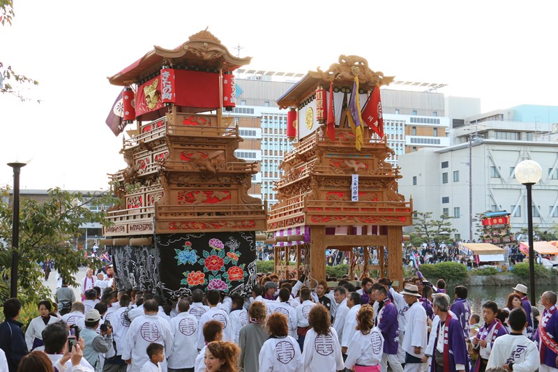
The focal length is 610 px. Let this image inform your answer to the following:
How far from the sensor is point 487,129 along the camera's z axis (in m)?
70.4

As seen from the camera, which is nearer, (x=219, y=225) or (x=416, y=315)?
(x=416, y=315)

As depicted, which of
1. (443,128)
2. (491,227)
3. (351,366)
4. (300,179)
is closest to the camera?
(351,366)

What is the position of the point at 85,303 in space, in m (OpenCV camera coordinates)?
(-3.71, 2.26, 11.73)

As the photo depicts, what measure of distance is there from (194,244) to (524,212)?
50583mm

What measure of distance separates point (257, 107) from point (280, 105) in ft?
110

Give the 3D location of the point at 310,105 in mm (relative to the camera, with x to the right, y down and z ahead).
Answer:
(1278, -3330, 25219)

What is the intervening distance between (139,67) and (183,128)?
8.42ft

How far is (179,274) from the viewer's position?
16359 millimetres

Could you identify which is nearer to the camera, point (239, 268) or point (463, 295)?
point (463, 295)

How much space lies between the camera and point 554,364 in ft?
26.6

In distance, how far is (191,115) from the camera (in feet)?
58.6

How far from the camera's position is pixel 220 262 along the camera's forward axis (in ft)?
55.4

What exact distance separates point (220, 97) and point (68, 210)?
9018 millimetres

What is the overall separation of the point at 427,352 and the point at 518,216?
5488 cm

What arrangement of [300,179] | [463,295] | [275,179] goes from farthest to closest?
[275,179]
[300,179]
[463,295]

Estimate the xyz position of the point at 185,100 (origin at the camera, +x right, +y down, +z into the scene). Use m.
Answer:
(-2.70, -2.47, 17.61)

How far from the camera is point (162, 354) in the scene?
6.90 metres

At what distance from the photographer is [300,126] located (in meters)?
26.4

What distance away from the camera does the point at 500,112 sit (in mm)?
77000

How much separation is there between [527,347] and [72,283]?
6.76 m

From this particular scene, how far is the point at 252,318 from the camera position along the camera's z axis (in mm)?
8312

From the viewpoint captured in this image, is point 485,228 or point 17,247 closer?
point 17,247
